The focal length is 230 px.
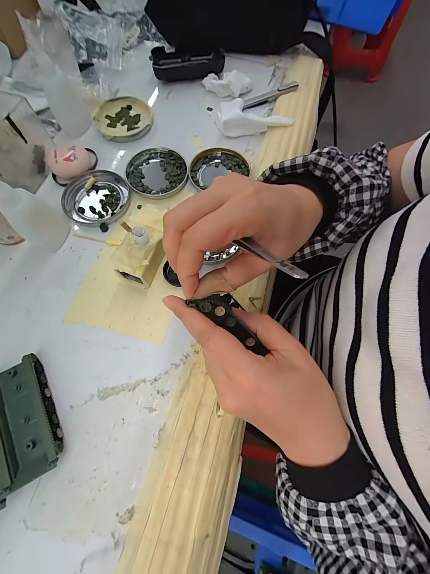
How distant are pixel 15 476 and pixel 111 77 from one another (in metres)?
0.504

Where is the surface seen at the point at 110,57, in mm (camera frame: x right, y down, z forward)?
(-163, -358, 362)

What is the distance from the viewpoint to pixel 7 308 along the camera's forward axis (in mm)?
241

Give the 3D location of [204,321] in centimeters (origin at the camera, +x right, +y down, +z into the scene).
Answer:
(-0.7, 2.4, 16.1)

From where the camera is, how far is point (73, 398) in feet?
0.718

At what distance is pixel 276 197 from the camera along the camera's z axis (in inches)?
5.66

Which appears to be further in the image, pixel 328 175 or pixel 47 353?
pixel 47 353

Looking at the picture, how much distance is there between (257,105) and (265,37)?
0.228 metres

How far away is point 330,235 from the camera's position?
197 millimetres

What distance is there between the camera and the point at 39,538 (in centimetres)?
18.6

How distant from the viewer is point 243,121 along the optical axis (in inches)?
12.45

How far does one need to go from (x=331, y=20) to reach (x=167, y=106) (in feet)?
1.174

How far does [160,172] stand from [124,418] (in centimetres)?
29.2

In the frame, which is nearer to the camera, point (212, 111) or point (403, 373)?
point (403, 373)

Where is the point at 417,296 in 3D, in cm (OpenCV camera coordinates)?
(13.9, 0.6, 15.9)

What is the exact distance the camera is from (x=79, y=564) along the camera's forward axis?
0.182 metres

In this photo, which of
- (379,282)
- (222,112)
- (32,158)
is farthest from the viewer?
(222,112)

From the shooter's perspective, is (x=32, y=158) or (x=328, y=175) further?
(x=32, y=158)

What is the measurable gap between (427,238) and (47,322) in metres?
0.342

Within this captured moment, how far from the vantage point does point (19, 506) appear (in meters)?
0.193

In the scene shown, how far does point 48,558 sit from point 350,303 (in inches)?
12.54

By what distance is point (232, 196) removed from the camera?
0.140 metres

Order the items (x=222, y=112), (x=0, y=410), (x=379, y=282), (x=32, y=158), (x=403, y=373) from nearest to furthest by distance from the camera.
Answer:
(x=403, y=373), (x=379, y=282), (x=0, y=410), (x=32, y=158), (x=222, y=112)
